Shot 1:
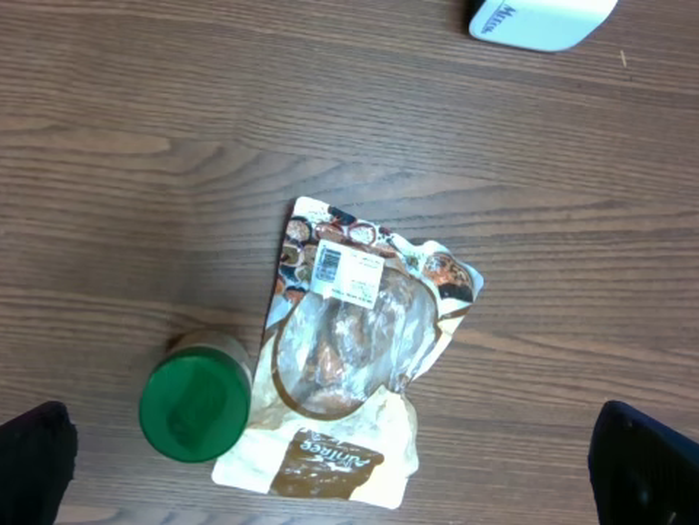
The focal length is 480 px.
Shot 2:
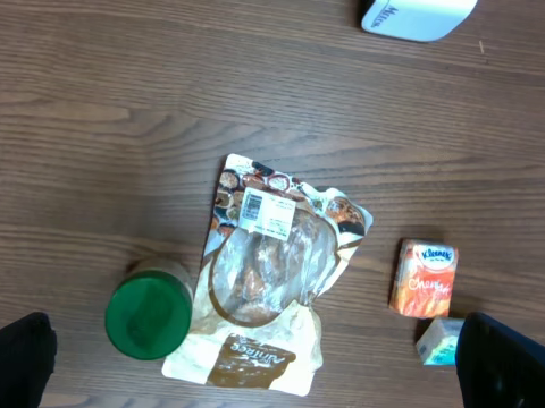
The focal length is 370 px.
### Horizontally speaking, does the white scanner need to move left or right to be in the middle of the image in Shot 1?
left

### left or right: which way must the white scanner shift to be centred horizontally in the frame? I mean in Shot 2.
left

